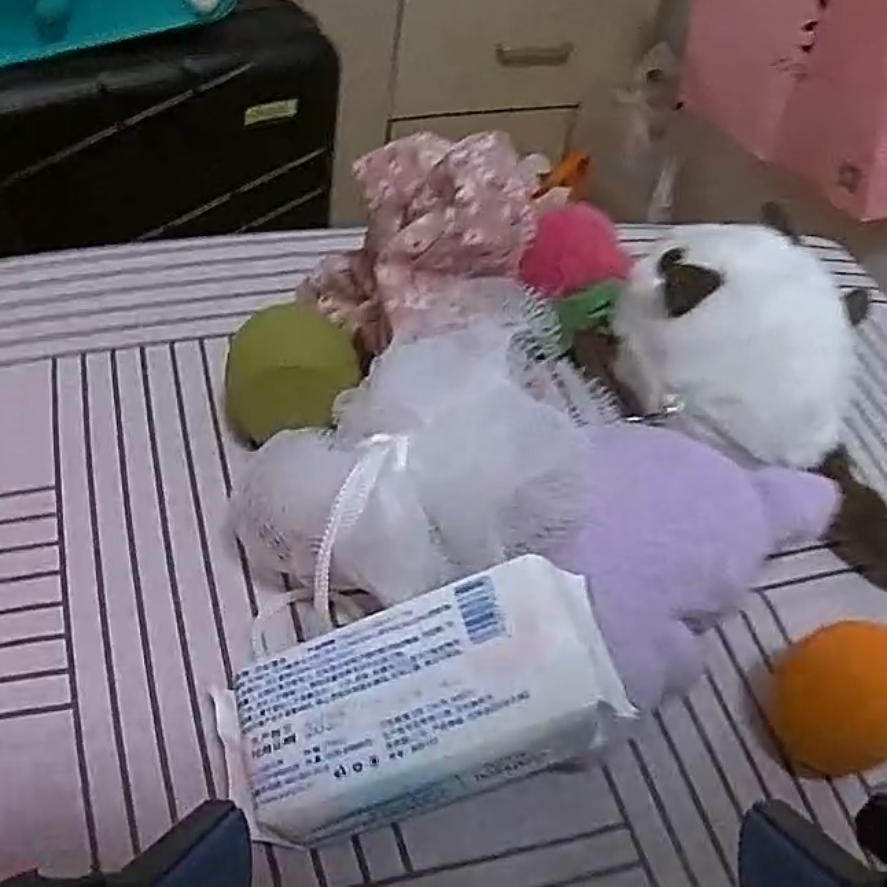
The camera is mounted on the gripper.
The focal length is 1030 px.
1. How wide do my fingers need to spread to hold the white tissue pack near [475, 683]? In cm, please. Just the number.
4
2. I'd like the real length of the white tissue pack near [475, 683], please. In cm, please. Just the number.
8
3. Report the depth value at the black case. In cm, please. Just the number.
76
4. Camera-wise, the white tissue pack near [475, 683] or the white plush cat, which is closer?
white tissue pack
